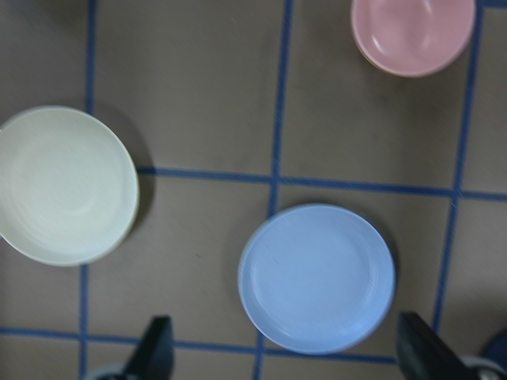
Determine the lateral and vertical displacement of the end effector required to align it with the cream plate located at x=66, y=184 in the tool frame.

Left 258 mm, up 29 mm

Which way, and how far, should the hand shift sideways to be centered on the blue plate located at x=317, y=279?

Right 70 mm

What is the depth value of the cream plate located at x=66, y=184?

478 mm

